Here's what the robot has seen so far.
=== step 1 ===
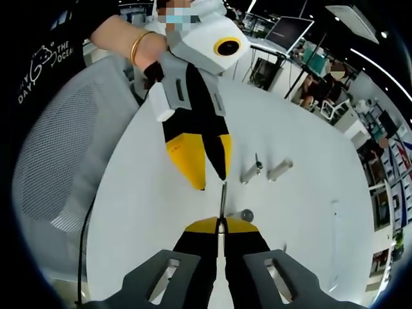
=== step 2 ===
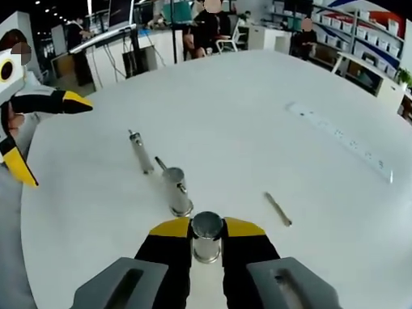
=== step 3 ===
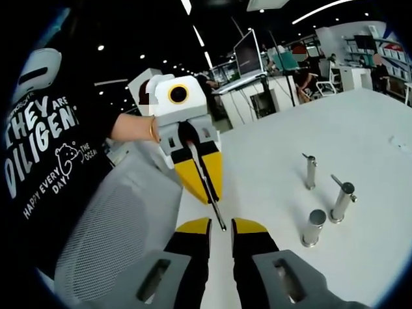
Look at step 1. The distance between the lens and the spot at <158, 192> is 0.209 meters.
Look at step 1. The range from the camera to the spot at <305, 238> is 0.213 meters.
